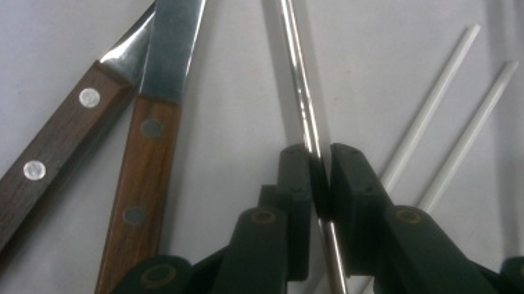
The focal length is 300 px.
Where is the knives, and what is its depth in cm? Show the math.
Position in the image: (149, 140)
Endpoints: (127, 143), (174, 153)
Size in the image = √((174 - 127)² + (153 - 143)²) = 48 px
Actual size ≈ 1.4 cm
Distance = focal length × actual size / size in the image = 300 × 1.4 / 48 = 8.8 cm
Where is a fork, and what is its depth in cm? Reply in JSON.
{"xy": [304, 100], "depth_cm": 10.9}
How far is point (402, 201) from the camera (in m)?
0.117
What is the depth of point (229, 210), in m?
0.108
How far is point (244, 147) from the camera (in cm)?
10.7
